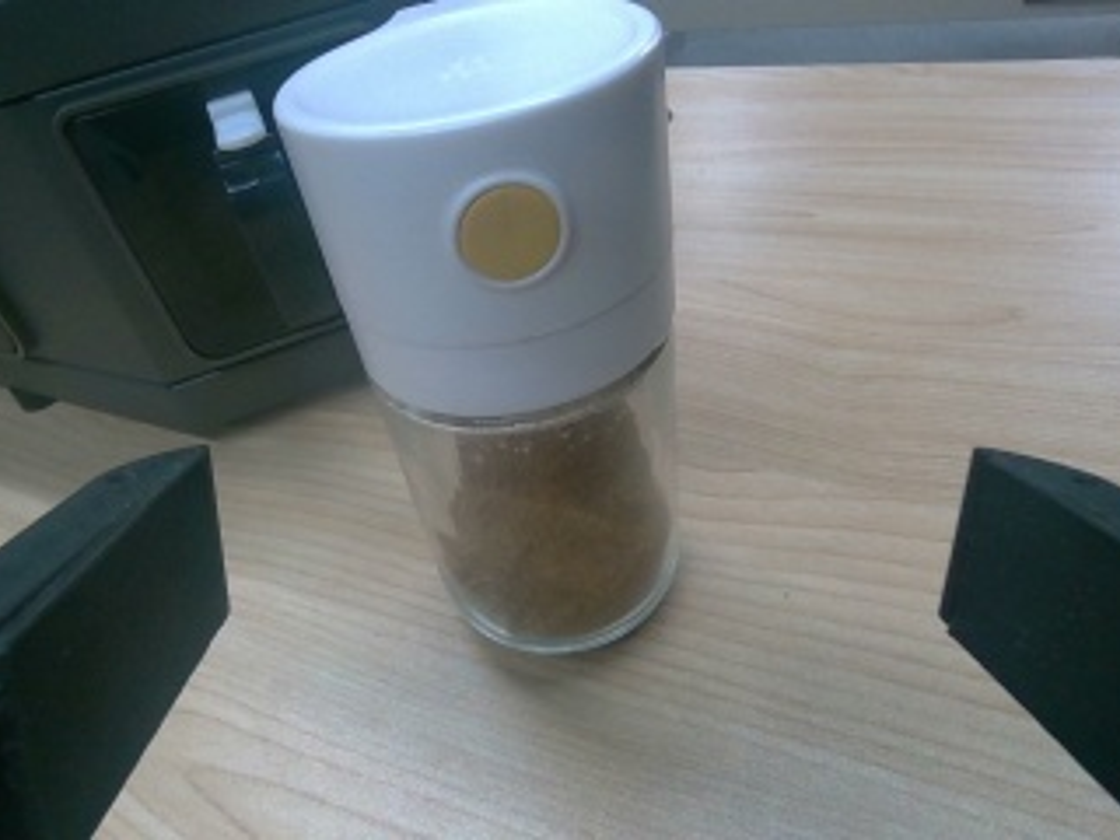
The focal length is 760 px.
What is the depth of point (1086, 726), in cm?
7.5
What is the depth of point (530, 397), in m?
0.12
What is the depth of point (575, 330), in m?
0.11
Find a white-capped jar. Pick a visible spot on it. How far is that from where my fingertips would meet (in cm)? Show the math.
Where the fingertips would meet: at (573, 464), depth ≈ 11.2 cm
White-capped jar: at (526, 330), depth ≈ 11.1 cm
Ahead = object depth - fingertip depth = 11.1 - 11.2 = -0.1 cm
Right of the fingertips ≈ -0.7 cm
Down from the fingertips ≈ -1.9 cm
Distance = sqrt(ahead^2 + right^2 + down^2) = sqrt((-0.1)^2 + (-0.7)^2 + (-1.9)^2) = 2.0 cm
